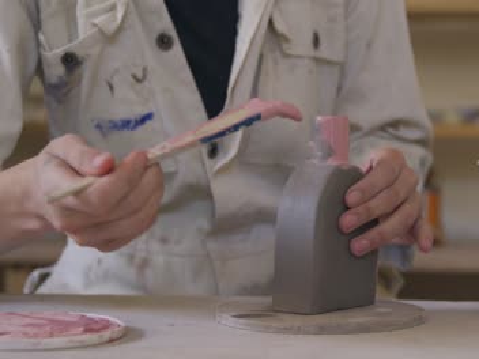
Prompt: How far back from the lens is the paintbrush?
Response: 1.38 metres

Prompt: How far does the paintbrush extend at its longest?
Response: 0.25 metres

